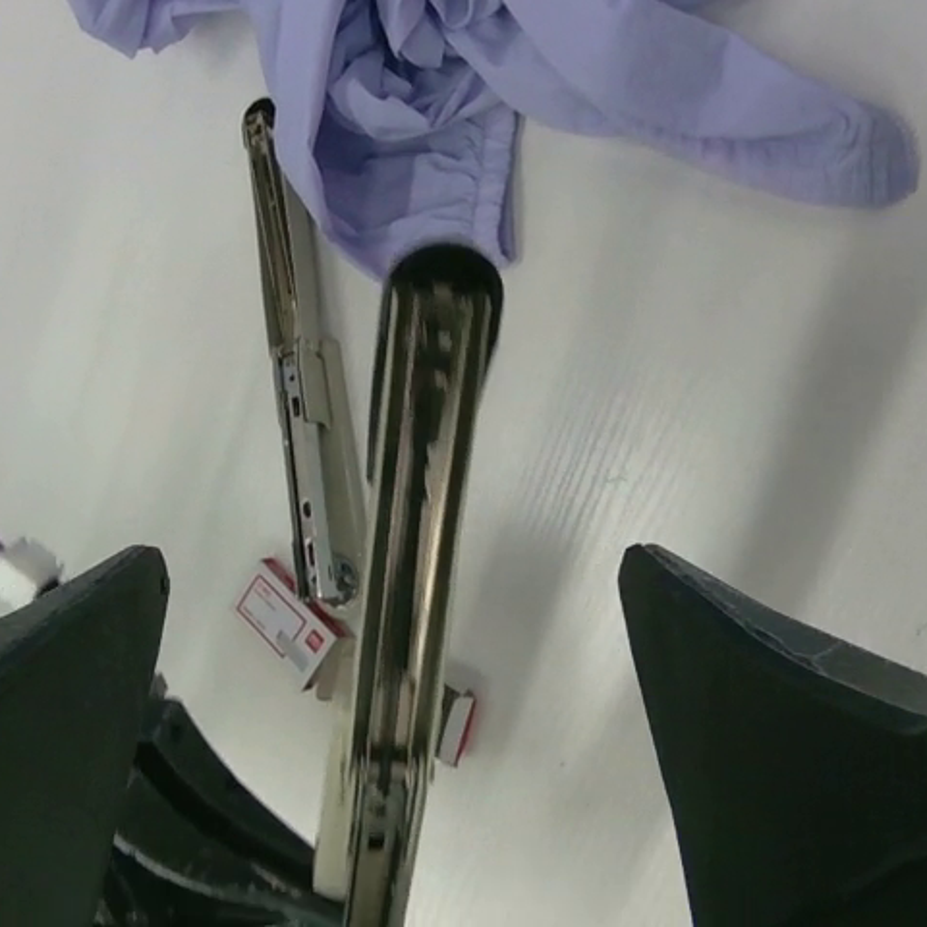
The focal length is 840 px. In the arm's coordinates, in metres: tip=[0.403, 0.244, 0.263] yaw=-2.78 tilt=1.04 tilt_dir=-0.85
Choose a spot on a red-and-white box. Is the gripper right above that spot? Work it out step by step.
Red-and-white box: at (292, 622)
Spot straight below the gripper: (691, 529)
Error right in the picture: about -0.212 m
Error up in the picture: about -0.054 m
Picture right, in the arm's axes = (cos(yaw), sin(yaw)) = (cos(-2.78), sin(-2.78)) = (-0.935, -0.354)
Picture up, in the arm's axes = (-sin(yaw), cos(yaw)) = (0.354, -0.935)
Move = error right * picture right + error up * picture up = -0.212 * (-0.935, -0.354) + (-0.054) * (0.354, -0.935) = (0.179, 0.126) m
New position = tip + move = (0.403, 0.244) + (0.179, 0.126) = (0.582, 0.370) m
Distance to move = sqrt(0.179^2 + 0.126^2) = 0.219 m
Lined up (within 0.02 m)? 0.219 >= 0.02, so no
